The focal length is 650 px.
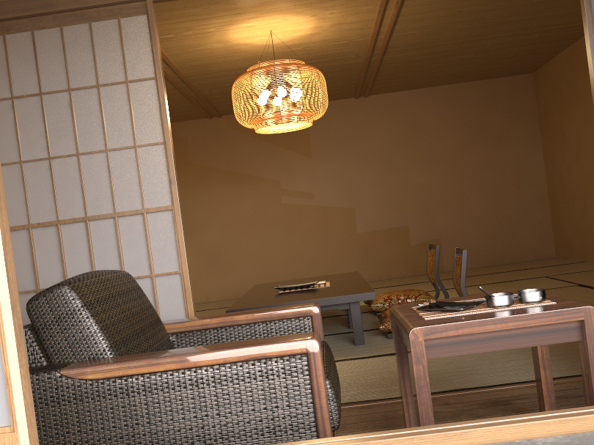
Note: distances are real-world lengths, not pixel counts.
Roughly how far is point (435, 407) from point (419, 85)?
6478 mm

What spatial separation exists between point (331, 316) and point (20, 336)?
475cm

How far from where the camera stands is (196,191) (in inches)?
351

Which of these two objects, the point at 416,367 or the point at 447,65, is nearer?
the point at 416,367

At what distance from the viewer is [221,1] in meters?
4.64

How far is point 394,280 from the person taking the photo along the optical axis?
853cm

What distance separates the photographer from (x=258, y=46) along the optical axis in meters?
5.87

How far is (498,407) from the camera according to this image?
8.62 ft

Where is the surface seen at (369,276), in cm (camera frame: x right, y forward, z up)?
(99, 881, -73)

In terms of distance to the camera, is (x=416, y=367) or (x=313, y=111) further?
(x=313, y=111)

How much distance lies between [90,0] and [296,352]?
2.01 m

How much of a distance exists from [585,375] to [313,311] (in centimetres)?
100

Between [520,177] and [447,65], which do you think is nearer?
[447,65]

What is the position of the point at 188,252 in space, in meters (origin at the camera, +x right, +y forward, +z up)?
(-1.48, 8.91, -0.41)

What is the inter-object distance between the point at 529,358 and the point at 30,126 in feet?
9.85

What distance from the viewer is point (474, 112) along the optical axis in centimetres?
877

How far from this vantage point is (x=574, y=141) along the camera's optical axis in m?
7.64

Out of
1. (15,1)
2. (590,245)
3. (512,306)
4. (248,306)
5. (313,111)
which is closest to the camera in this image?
(512,306)

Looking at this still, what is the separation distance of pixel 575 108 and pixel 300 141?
345 cm

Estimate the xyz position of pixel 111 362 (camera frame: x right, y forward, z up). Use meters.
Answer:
(-0.51, 1.78, -0.39)

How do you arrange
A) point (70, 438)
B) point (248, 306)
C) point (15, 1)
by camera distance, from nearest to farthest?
1. point (70, 438)
2. point (15, 1)
3. point (248, 306)

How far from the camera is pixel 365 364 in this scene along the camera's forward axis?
3740 mm

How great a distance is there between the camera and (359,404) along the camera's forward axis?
116 inches
